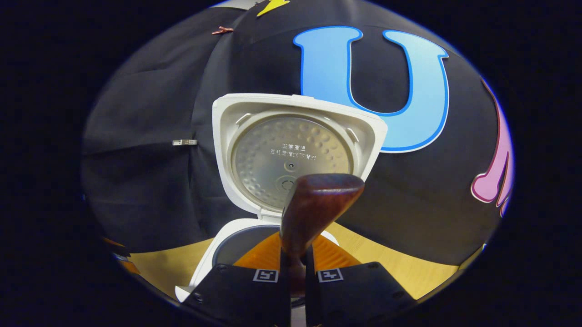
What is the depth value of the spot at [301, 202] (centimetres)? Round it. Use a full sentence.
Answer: The depth of the spot at [301, 202] is 7 cm.
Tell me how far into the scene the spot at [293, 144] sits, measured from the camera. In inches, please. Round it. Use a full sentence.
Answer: The camera sees the spot at [293, 144] at a depth of 7 in.
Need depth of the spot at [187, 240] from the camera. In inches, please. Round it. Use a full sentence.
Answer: The z-distance from the camera to the spot at [187, 240] is 21 in.
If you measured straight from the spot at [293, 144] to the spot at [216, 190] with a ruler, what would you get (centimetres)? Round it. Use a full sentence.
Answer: distance from the spot at [293, 144] to the spot at [216, 190] is roughly 54 cm
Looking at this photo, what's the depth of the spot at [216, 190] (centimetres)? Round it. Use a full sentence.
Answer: The camera sees the spot at [216, 190] at a depth of 58 cm.
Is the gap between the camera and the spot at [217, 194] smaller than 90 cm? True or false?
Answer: True.
